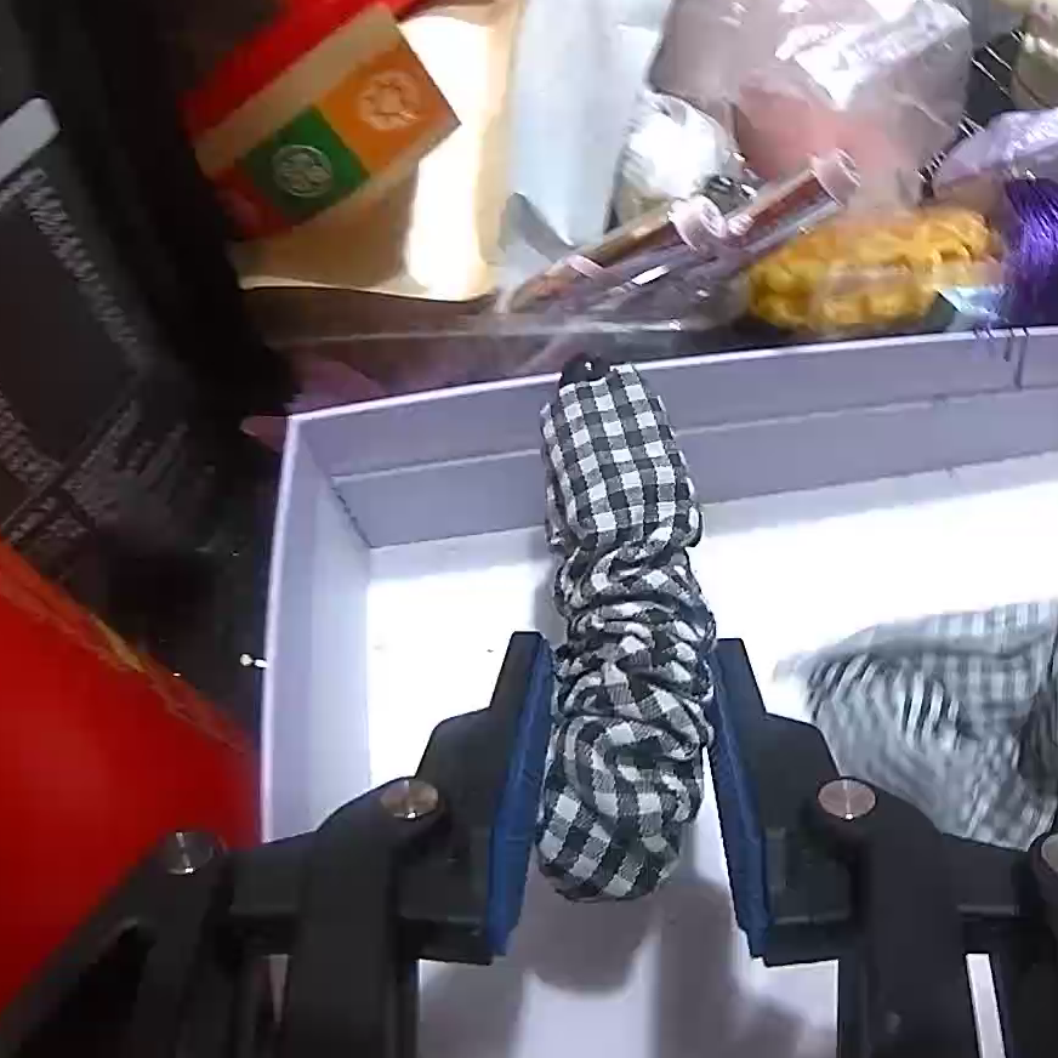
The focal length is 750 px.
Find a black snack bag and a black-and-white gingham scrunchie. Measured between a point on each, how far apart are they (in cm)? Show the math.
Black snack bag: at (60, 374), depth ≈ 11.7 cm
Black-and-white gingham scrunchie: at (625, 522), depth ≈ 12.1 cm
Offset across the image ≈ 11.5 cm
Depth offset = 12.1 - 11.7 = 0.4 cm
Total distance = √(offset across the image² + depth offset²) = √(11.5² + 0.4²) = 11.5 cm
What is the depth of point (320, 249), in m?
0.15
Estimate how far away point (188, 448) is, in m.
0.16
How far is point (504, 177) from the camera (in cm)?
17.5
